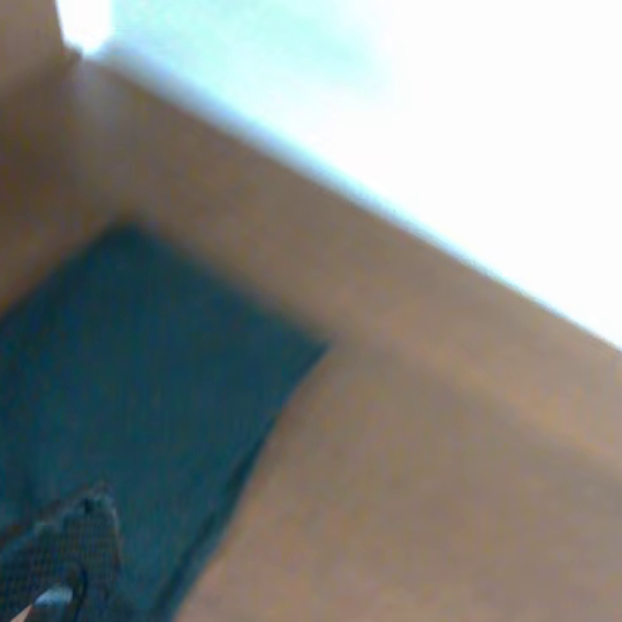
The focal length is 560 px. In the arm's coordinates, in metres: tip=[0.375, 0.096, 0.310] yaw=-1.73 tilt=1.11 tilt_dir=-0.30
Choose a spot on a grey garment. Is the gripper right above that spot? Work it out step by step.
Grey garment: pixel (121, 387)
Going straight down, the gripper lands: below the image
Gap right in the image ≈ -0.118 m
Gap up in the image ≈ 0.166 m
Image right, in the arm's axes = (cos(yaw), sin(yaw)) = (cos(-1.73), sin(-1.73)) = (-0.159, -0.987)
Image up, in the arm's axes = (-sin(yaw), cos(yaw)) = (0.987, -0.159)
Move = gap right * image right + gap up * image up = -0.118 * (-0.159, -0.987) + 0.166 * (0.987, -0.159) = (0.183, 0.090) m
Target = tip + move = (0.375, 0.096) + (0.183, 0.090) = (0.558, 0.186) m
Distance to move = sqrt(0.183^2 + 0.090^2) = 0.204 m
Lined up (within 0.02 m)? 0.204 >= 0.02, so no
